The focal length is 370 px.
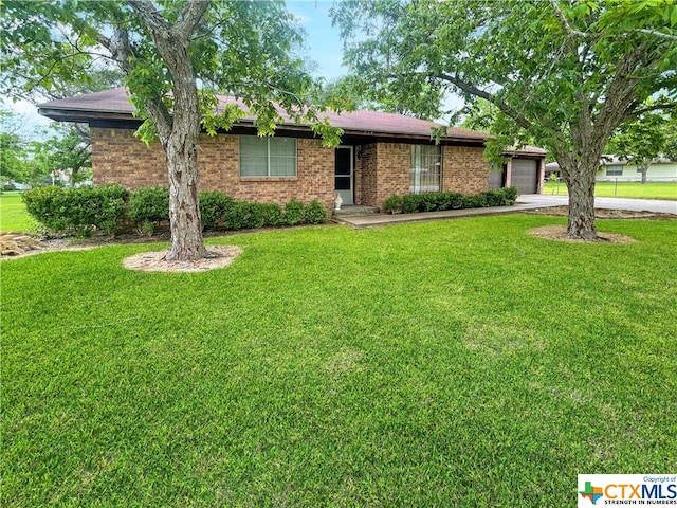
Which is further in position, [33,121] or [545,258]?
[33,121]

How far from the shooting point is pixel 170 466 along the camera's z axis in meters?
2.00

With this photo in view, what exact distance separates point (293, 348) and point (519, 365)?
1.87 metres

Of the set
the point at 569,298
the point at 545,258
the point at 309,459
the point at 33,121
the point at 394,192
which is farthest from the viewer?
the point at 33,121

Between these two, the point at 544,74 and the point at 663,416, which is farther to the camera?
the point at 544,74

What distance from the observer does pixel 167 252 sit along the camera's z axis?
671cm

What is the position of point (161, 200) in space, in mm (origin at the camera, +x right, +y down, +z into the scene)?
(-4018, -1211, 8469)

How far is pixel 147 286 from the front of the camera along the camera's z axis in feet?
16.5

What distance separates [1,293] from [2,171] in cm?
3869

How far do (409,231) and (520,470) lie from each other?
7645 millimetres

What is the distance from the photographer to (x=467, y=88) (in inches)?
347

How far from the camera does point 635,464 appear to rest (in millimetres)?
1994

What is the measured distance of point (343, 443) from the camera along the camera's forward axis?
84.5 inches

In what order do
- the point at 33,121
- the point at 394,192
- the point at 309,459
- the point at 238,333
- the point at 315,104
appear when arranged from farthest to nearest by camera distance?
the point at 33,121 > the point at 394,192 > the point at 315,104 > the point at 238,333 > the point at 309,459

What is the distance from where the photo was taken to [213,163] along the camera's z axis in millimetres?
9984

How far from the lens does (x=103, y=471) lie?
1.96 m

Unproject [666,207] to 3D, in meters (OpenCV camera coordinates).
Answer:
(12.90, -1.81, 14.66)

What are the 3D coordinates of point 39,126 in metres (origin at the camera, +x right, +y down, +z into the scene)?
(-21.35, -9.11, 26.69)

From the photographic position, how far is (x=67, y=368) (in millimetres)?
2932

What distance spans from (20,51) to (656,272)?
10376 mm

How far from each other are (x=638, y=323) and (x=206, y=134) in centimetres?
970

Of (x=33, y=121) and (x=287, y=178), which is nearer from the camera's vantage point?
(x=287, y=178)

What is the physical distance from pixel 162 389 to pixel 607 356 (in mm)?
3508
